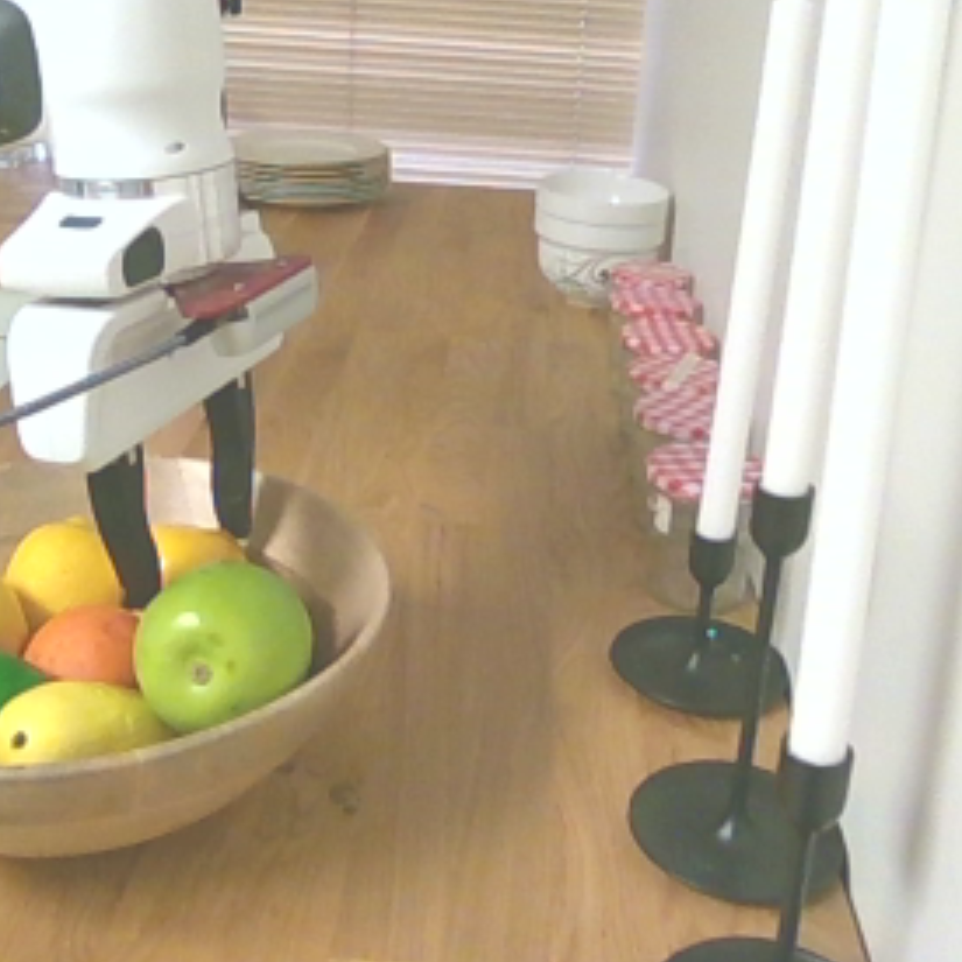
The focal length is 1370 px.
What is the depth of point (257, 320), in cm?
74.9
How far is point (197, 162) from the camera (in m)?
0.643
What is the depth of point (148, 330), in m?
0.661
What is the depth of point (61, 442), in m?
0.615
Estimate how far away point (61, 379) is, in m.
0.608
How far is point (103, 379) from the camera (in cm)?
62.7
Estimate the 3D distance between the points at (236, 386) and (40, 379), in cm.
15.2
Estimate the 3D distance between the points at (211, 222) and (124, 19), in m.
0.102
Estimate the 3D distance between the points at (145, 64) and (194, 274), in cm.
10.6
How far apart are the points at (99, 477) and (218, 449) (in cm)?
10.3
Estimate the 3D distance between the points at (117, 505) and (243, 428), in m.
0.106
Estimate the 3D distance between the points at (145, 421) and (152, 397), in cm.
1.2
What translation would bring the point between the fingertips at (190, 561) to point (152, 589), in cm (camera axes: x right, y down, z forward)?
-1.1, 0.6, -4.9
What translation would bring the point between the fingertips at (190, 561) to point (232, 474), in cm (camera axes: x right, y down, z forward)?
2.0, -4.5, 2.2
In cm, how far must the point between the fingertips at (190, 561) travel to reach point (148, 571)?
5.5
